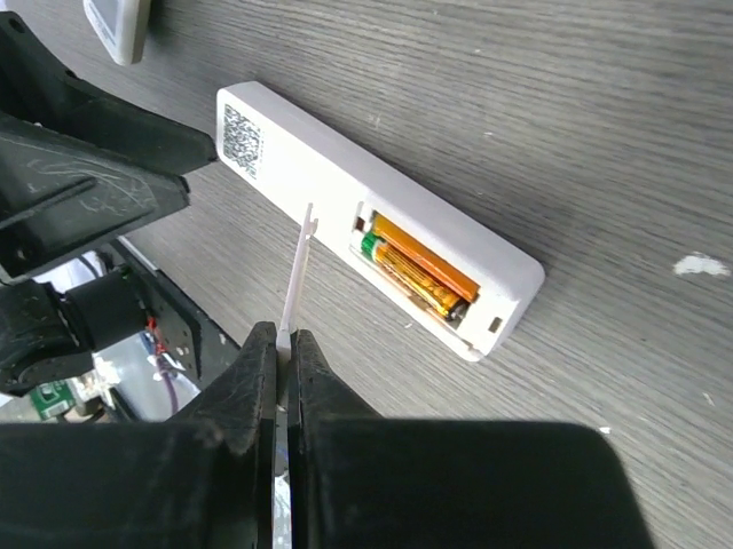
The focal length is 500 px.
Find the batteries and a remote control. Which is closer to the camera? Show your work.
Batteries: at (415, 267), depth ≈ 16.5 cm
Remote control: at (313, 189), depth ≈ 18.8 cm
Depths: 16.5 < 18.8
Closer: batteries
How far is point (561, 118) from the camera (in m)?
0.13
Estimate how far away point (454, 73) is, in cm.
14.8
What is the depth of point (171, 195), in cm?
19.5
